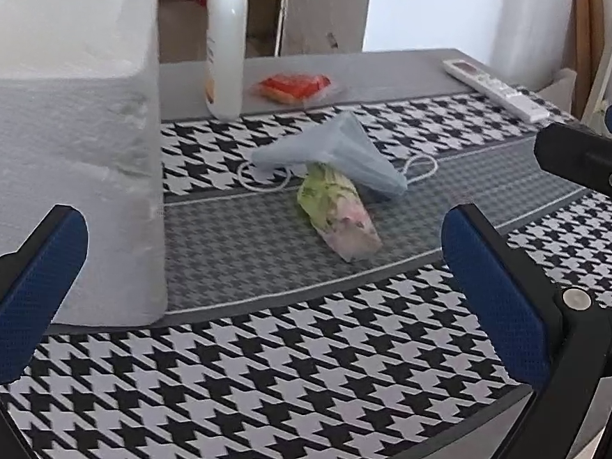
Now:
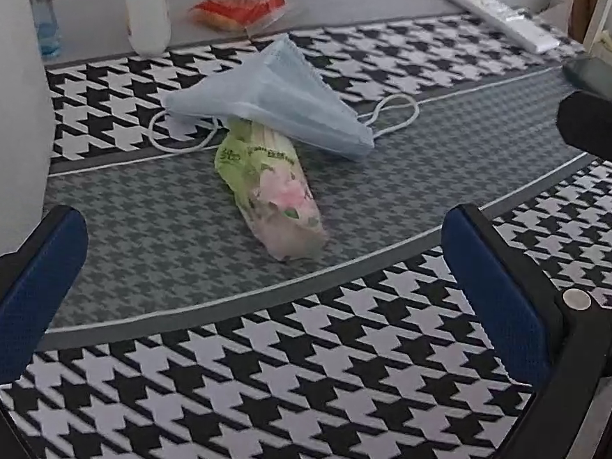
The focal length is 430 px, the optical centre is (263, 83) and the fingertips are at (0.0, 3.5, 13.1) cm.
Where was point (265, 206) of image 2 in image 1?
[339, 222]
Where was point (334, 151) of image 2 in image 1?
[380, 191]
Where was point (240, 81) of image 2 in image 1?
[318, 138]
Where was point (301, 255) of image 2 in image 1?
[361, 258]
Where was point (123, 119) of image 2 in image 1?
[214, 167]
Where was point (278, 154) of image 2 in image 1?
[346, 188]
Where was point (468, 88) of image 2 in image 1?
[475, 150]
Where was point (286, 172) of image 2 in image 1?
[353, 199]
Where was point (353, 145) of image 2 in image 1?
[393, 187]
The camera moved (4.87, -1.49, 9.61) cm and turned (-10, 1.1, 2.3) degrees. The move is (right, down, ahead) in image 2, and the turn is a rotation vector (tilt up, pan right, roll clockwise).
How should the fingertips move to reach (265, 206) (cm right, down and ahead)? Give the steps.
In image 1: (339, 222)
Lens distortion: too large to triangulate
Estimated depth: about 19.1 cm
Right of the camera = (x - centre x) * depth / focal length = (265 - 263) * 19.1 / 430 = 0.1 cm
Down from the camera = (y - centre y) * depth / focal length = (206 - 83) * 19.1 / 430 = 5.5 cm
Offset = (right, down, depth) - fingertips = (0.1, 5.5, 19.1) - (0.0, 3.5, 13.1) = (0.1, 2.0, 6.0) cm
Is that point where the fingertips would close? no
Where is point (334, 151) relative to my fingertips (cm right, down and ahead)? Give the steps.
In image 1: (380, 191)
Lens distortion: too large to triangulate
Estimated depth: about 24.0 cm
Right of the camera = (x - centre x) * depth / focal length = (334 - 263) * 24.0 / 430 = 4.0 cm
Down from the camera = (y - centre y) * depth / focal length = (151 - 83) * 24.0 / 430 = 3.8 cm
Offset = (right, down, depth) - fingertips = (4.0, 3.8, 24.0) - (0.0, 3.5, 13.1) = (4.0, 0.3, 10.9) cm
Is that point where the fingertips would close? no
